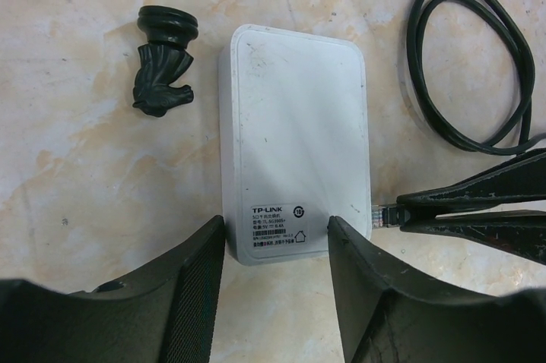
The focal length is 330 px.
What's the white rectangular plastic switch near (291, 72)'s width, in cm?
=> About 7.1 cm.
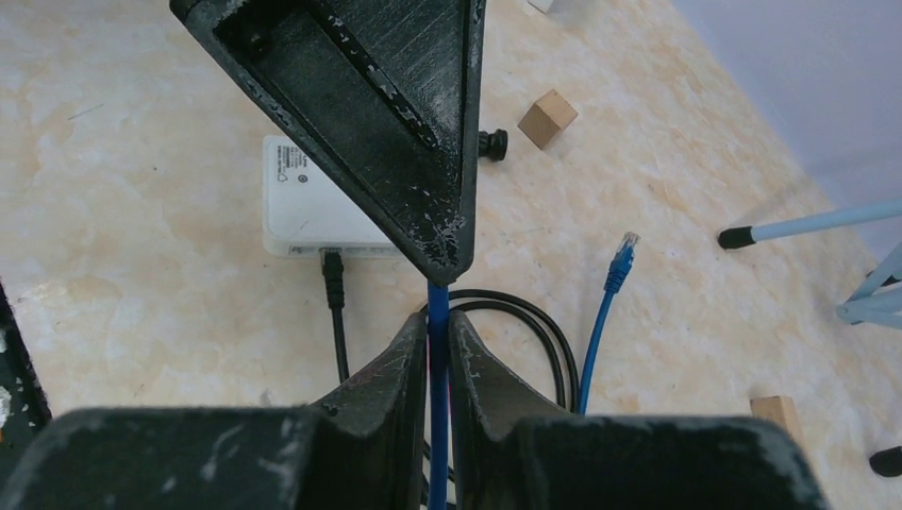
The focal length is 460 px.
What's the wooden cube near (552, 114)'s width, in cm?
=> About 4.0 cm.
